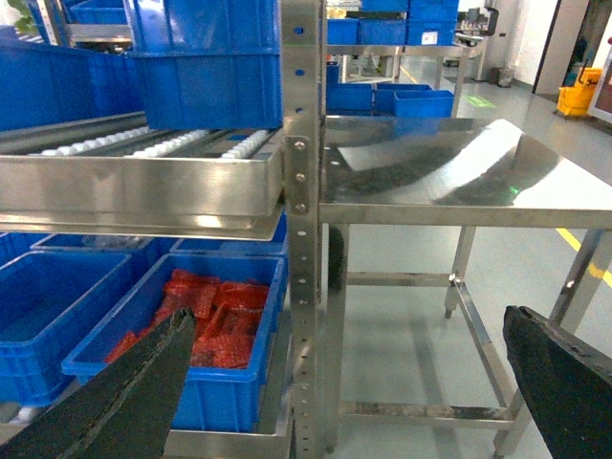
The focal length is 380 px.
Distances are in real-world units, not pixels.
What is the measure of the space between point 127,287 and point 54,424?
3.710ft

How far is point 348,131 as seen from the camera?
1032 millimetres

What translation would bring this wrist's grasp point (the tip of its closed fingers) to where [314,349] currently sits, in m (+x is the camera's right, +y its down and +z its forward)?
(-0.007, 0.201, 0.670)

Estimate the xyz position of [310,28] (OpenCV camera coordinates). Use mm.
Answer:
(-3, -261, 474)

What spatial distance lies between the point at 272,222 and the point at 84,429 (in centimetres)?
46.5

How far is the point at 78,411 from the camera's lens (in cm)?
6.5

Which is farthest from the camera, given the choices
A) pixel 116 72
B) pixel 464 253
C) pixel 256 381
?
pixel 464 253

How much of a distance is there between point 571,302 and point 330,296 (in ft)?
1.527

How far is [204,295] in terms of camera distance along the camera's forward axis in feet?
3.318

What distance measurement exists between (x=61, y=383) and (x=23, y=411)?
0.264 ft

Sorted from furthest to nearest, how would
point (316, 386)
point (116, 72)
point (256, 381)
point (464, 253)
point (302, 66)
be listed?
point (464, 253)
point (116, 72)
point (316, 386)
point (256, 381)
point (302, 66)

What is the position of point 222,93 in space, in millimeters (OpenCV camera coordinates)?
(-203, -326, 860)

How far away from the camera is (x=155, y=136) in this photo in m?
0.926

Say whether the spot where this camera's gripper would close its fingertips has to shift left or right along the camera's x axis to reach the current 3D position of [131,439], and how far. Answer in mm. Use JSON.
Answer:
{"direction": "left", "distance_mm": 43}

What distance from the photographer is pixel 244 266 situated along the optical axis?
109.3 cm

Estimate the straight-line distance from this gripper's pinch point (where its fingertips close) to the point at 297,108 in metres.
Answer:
0.468

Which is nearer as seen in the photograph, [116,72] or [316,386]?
[316,386]

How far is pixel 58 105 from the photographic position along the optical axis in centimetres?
79.4

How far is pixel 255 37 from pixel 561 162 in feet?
2.305

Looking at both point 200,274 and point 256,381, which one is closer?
point 256,381

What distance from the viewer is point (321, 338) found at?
0.833 m

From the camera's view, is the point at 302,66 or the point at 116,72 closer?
the point at 302,66

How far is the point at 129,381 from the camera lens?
0.234 ft

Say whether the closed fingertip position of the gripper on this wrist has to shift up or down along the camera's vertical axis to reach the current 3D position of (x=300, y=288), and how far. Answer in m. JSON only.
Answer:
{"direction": "down", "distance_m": 0.067}

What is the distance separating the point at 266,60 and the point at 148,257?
28.03 inches

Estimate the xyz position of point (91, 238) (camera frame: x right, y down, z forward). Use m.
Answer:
(-0.753, 0.001, 1.303)

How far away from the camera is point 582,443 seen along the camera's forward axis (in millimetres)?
76
